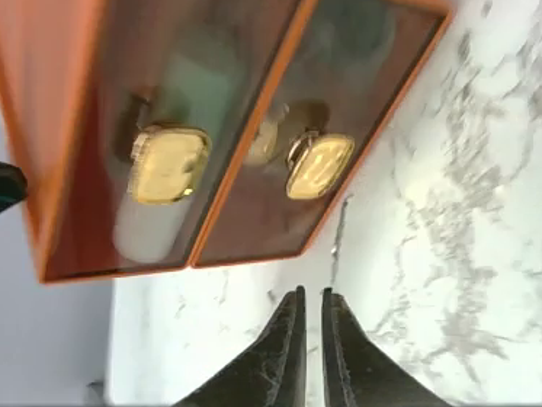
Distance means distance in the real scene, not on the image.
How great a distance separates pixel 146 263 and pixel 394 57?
15.0 cm

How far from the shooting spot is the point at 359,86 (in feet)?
0.814

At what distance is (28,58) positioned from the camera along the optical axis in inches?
10.81

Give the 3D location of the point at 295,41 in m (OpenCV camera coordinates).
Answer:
(0.009, -0.060, 0.212)

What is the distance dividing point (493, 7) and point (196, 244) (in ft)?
0.558

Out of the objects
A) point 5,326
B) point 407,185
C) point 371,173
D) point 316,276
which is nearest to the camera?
point 407,185

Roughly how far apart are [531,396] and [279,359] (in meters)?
0.164

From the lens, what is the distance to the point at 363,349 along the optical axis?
103 mm

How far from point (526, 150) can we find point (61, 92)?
0.177 metres

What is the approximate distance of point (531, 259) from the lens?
21.5 cm

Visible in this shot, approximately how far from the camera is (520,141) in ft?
0.715

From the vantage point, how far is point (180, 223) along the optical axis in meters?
0.265

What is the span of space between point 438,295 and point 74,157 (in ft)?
0.538

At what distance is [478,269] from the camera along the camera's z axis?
236mm

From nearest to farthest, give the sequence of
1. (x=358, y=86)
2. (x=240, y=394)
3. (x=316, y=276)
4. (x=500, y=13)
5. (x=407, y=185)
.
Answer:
(x=240, y=394) < (x=500, y=13) < (x=358, y=86) < (x=407, y=185) < (x=316, y=276)

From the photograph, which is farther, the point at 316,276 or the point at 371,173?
the point at 316,276

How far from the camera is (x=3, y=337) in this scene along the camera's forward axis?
2.192ft

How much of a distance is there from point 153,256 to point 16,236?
1.379 feet

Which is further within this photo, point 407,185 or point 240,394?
point 407,185

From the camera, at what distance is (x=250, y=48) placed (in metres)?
0.207

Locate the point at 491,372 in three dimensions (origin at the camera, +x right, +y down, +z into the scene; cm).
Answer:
(9.4, 7.2, 23.1)

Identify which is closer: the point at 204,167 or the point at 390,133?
the point at 204,167

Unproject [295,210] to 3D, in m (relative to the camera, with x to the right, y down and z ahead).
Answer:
(0.013, 0.004, 0.297)
